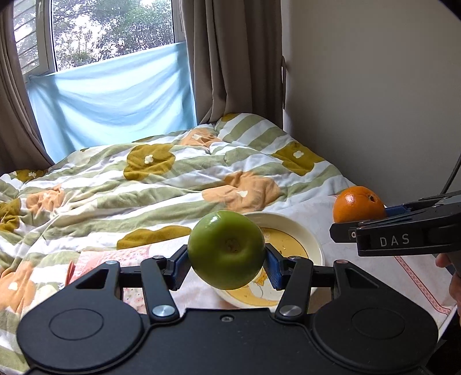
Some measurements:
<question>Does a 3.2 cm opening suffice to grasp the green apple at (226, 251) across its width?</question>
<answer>no</answer>
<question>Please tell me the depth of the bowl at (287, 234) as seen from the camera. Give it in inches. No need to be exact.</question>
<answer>15 in</answer>
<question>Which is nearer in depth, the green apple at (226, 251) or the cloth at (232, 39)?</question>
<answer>the green apple</answer>
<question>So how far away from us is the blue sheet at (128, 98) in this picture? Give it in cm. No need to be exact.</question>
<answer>121 cm</answer>
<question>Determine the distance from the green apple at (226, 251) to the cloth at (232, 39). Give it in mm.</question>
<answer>1259 mm</answer>
